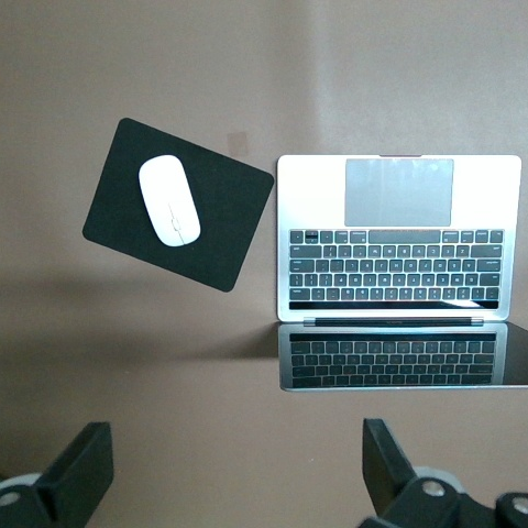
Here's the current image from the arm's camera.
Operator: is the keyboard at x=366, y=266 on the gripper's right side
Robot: Yes
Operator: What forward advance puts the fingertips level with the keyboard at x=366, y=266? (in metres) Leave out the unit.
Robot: 0.385
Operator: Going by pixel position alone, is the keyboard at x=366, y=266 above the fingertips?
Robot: Yes
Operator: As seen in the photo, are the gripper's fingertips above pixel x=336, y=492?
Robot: Yes
